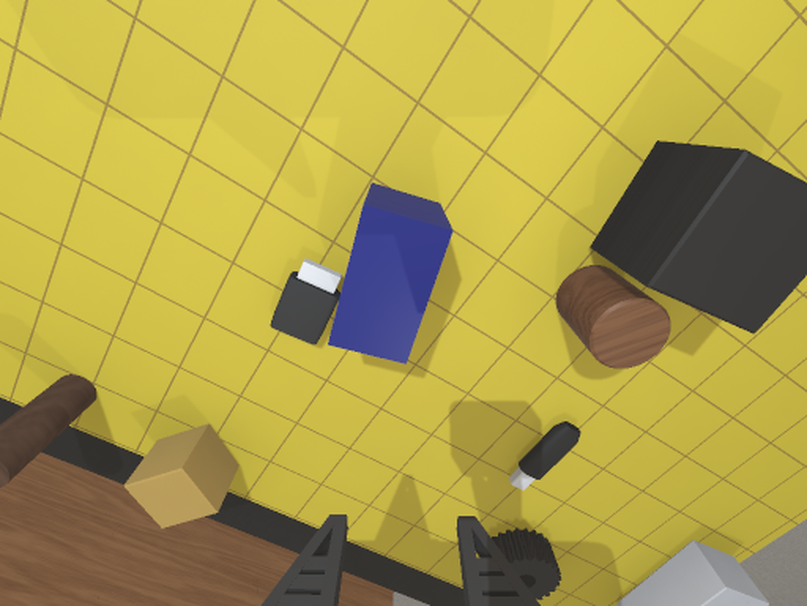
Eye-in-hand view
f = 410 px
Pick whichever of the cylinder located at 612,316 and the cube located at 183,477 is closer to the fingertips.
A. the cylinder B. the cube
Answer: A
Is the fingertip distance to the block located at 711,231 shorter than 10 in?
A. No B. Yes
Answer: B
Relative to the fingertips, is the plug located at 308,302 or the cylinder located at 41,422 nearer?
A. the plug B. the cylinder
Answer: A
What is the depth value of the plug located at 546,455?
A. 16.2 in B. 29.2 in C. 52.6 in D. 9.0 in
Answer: D
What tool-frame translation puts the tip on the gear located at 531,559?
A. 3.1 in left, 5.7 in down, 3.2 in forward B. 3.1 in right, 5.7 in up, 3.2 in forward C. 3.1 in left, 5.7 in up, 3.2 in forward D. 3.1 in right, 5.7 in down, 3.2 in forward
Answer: D
